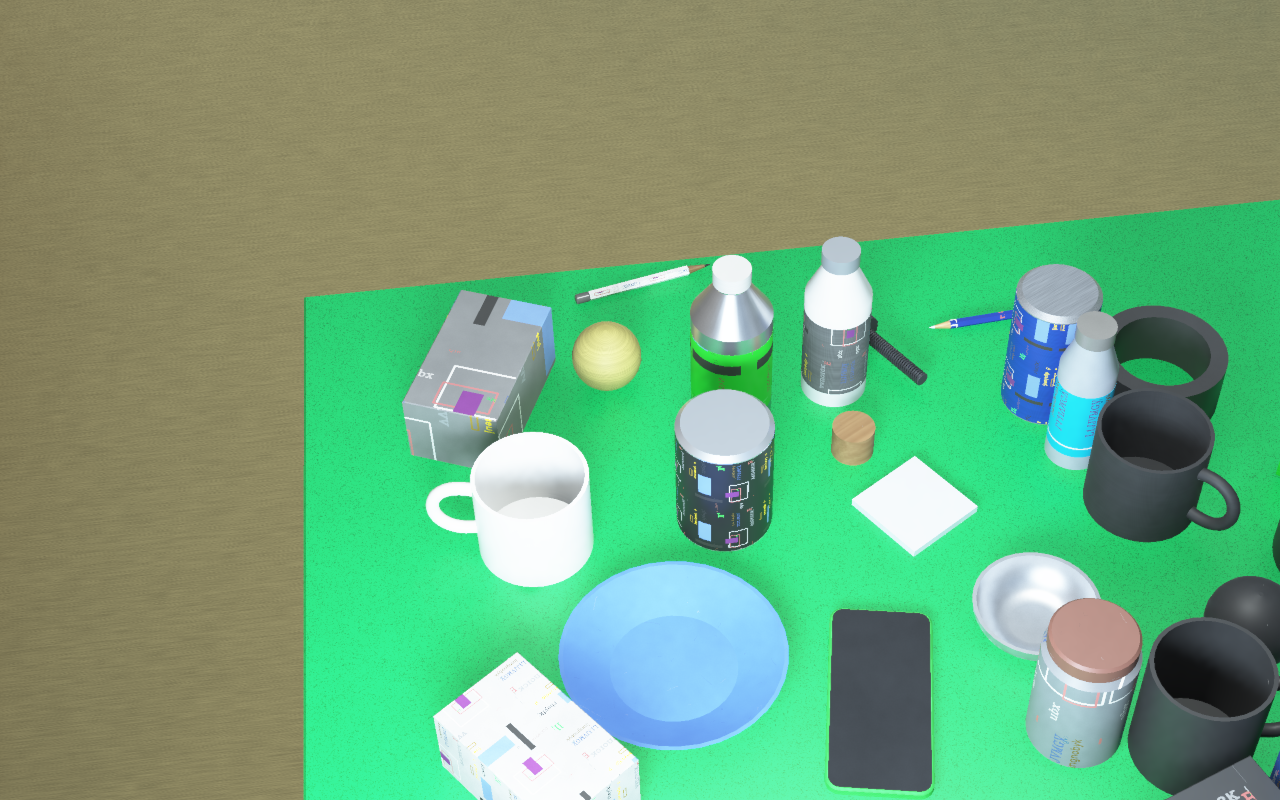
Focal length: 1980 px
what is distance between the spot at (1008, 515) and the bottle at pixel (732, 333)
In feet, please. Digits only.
0.8
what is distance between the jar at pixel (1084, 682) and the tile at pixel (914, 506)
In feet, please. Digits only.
0.9
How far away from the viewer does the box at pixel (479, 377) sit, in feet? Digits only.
5.1
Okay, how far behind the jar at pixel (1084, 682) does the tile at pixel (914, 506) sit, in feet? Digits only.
0.7
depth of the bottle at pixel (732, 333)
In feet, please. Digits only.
5.0
